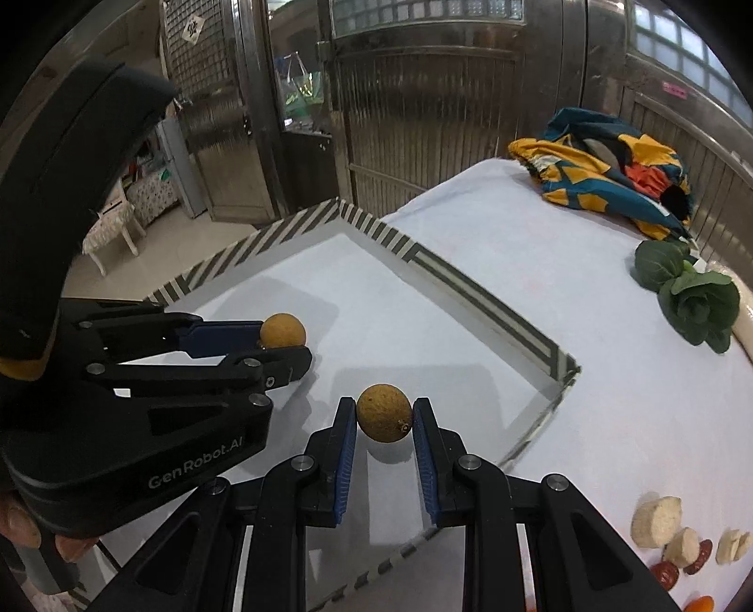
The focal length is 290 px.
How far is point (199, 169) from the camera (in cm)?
165.9
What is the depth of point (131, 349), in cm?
9.8
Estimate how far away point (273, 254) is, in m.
0.225
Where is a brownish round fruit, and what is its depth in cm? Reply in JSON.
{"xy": [382, 406], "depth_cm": 11.3}
